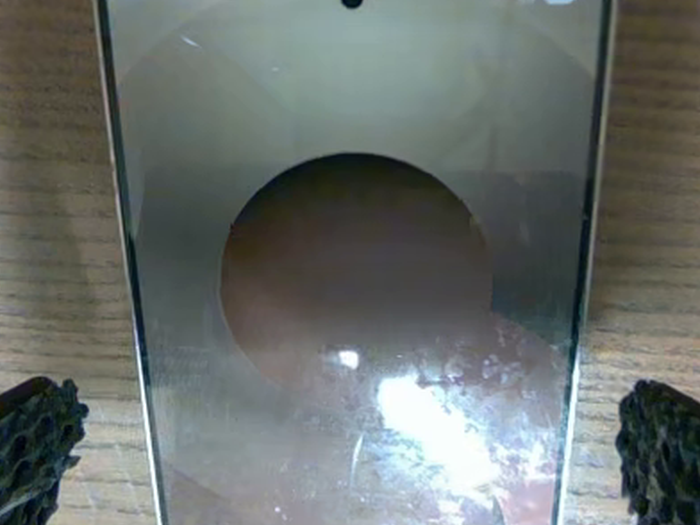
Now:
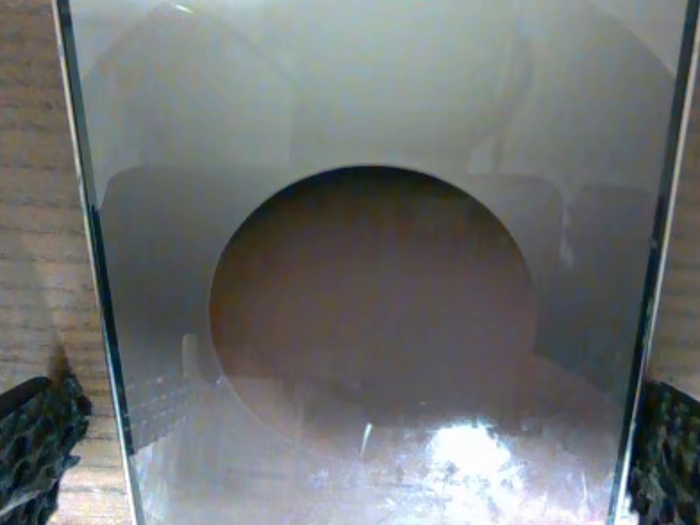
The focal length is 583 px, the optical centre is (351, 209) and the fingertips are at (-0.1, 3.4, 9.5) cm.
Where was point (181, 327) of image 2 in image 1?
[196, 298]
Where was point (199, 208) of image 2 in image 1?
[212, 192]
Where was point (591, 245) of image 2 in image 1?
[534, 219]
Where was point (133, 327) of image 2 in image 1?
[155, 299]
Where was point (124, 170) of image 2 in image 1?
[151, 164]
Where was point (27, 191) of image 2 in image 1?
[66, 180]
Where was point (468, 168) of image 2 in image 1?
[433, 155]
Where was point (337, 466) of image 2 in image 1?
[327, 414]
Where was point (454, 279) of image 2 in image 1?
[423, 249]
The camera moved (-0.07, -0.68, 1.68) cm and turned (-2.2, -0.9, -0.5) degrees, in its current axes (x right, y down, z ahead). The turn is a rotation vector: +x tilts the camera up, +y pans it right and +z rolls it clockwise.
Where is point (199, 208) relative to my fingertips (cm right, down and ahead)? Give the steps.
Same point in image 1: (212, 192)
Lens distortion: small
Corrected for the turn = (212, 192) rotated by (2.2, 0.9, 0.5) degrees = (222, 168)
Parallax in y = 168 - 208 = -40 px
Pixels from centre = 168 - 209 = -41 px
Depth = (focal length * move down - pixels from centre * move ahead) / parallax = (583 * (-0.68) - (-41) * 1.68) / (-40) = (-396.44 - (-68.88)) / (-40) = -327.56 / (-40) = 8.2 cm
Right of the camera = (x - centre x) * depth / focal length = (199 - 351) * 8.2 / 583 = -2.1 cm
Down from the camera = (y - centre y) * depth / focal length = (208 - 209) * 8.2 / 583 = 0.0 cm
Offset = (right, down, depth) - fingertips = (-2.1, 0.0, 8.2) - (-0.1, 3.4, 9.5) = (-2.0, -3.4, -1.3) cm
Between the fingers? no
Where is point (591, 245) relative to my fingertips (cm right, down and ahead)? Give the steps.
Same point in image 1: (534, 219)
Lens distortion: small
Corrected for the turn = (534, 219) rotated by (2.2, 0.9, 0.5) degrees = (544, 198)
Parallax in x = 544 - 591 = -47 px
Pixels from centre = 544 - 351 = 193 px
Depth = (focal length * move right - pixels from centre * move ahead) / parallax = (583 * (-0.07) - 193 * 1.68) / (-47) = (-40.81 - 324.24) / (-47) = -365.05 / (-47) = 7.8 cm
Right of the camera = (x - centre x) * depth / focal length = (591 - 351) * 7.8 / 583 = 3.2 cm
Down from the camera = (y - centre y) * depth / focal length = (245 - 209) * 7.8 / 583 = 0.5 cm
Offset = (right, down, depth) - fingertips = (3.2, 0.5, 7.8) - (-0.1, 3.4, 9.5) = (3.3, -2.9, -1.7) cm
Between the fingers? no
